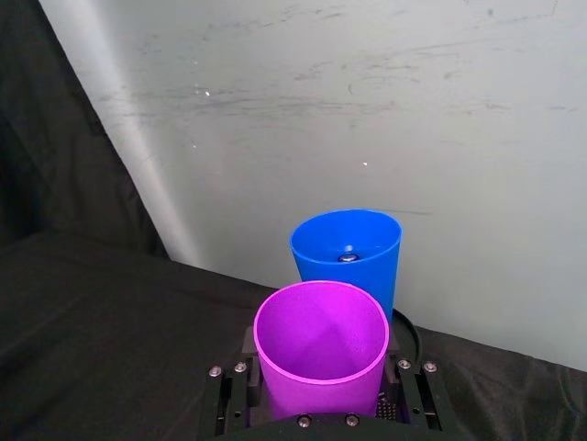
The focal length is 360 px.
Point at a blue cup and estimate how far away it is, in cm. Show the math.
Pixel: (358, 256)
Edges: (293, 255), (396, 268)
Apparent size = sqrt((396 - 293)^2 + (268 - 255)^2) = 104 px
Physical size ≈ 6.0 cm
Depth = focal length * physical size / apparent size = 360 * 6.0 / 104 = 20.8 cm
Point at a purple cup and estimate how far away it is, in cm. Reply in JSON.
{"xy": [321, 331], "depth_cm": 16.0}
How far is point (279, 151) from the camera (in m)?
0.711
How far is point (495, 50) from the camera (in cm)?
45.6
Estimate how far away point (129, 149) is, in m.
0.919
